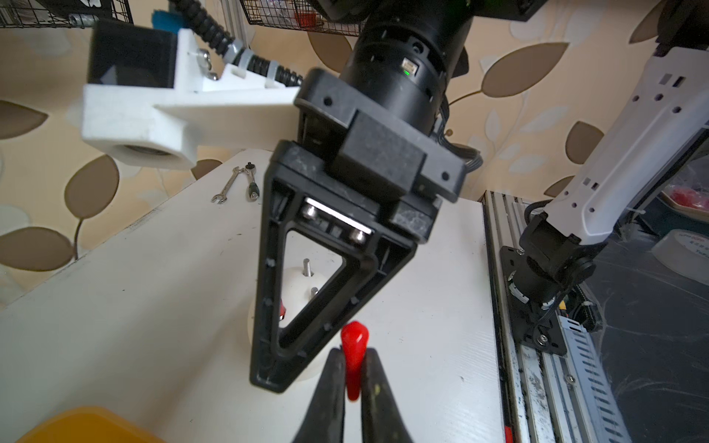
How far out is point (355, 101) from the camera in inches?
3.24

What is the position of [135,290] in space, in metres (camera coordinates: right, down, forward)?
(-0.351, 0.106, 0.396)

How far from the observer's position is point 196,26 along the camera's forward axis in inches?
4.44

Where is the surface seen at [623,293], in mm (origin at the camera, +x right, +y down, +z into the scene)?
(489, 124, 446)

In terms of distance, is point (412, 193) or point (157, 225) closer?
point (412, 193)

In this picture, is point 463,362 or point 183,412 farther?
point 463,362

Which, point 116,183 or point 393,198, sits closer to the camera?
point 393,198

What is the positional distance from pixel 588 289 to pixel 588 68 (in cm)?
40.0

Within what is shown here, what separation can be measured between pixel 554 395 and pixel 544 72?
0.55 meters

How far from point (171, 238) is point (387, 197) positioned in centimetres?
53.4

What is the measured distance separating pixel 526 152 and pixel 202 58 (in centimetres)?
69.6

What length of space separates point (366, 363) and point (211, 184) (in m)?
0.66

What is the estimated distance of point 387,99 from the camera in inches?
3.83

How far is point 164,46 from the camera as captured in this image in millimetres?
101

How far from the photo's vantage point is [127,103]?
9.6 cm

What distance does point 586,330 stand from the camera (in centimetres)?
39.4

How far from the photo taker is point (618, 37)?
0.45m

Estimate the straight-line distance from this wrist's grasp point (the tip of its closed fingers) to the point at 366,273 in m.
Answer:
0.03

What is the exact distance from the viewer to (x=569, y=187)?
335mm

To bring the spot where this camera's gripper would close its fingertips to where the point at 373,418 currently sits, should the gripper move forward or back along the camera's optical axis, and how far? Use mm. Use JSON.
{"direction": "back", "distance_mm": 33}

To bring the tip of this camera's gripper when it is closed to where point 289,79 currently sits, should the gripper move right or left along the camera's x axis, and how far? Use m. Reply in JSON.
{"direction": "left", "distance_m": 0.032}

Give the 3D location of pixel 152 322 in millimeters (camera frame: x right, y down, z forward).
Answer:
(-296, 140, 362)

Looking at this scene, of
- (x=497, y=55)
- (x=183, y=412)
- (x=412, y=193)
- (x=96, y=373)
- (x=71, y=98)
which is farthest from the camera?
(x=497, y=55)

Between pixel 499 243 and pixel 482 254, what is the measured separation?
0.06 m

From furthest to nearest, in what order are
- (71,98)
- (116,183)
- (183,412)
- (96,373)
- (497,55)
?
(497,55) > (116,183) > (71,98) > (96,373) > (183,412)

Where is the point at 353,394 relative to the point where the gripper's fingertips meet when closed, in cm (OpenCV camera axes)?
(0.0, 0.9, -0.6)

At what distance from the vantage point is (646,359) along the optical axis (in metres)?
0.36
